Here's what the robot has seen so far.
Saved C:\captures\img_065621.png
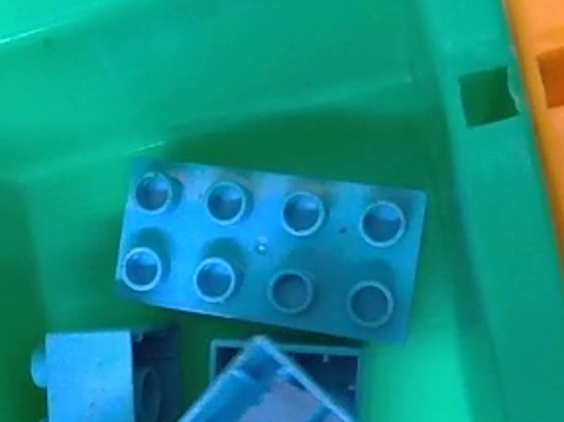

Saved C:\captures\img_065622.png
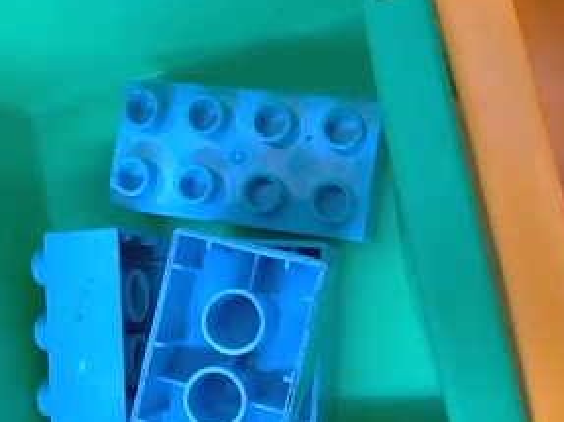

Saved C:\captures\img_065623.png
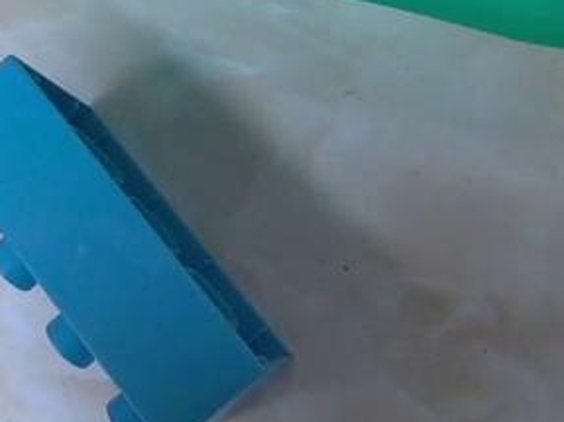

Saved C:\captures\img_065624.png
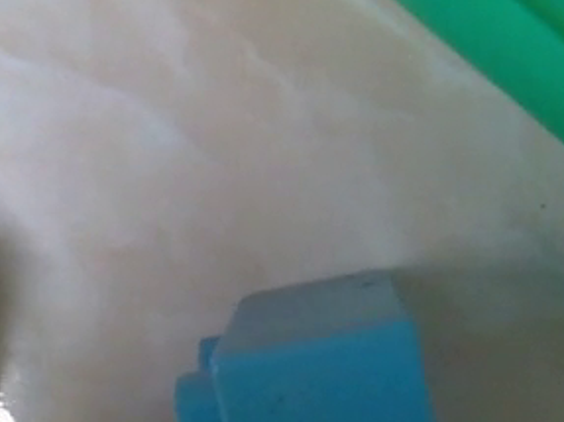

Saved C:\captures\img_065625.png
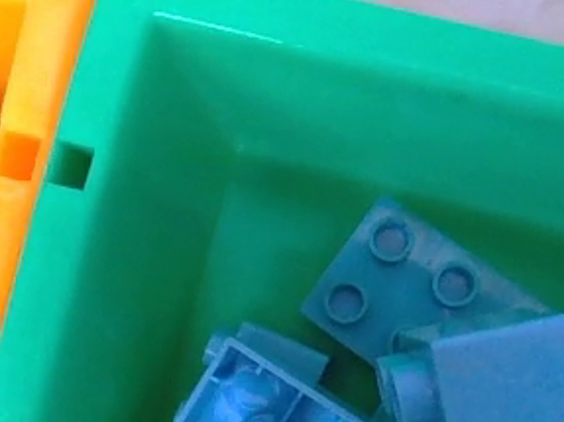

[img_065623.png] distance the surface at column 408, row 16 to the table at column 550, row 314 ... 5.9 cm
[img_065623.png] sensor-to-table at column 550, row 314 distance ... 13.3 cm
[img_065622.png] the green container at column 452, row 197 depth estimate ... 11.5 cm
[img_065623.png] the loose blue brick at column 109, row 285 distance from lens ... 11.3 cm
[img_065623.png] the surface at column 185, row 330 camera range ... 11.0 cm
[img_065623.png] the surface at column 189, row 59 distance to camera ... 15.0 cm
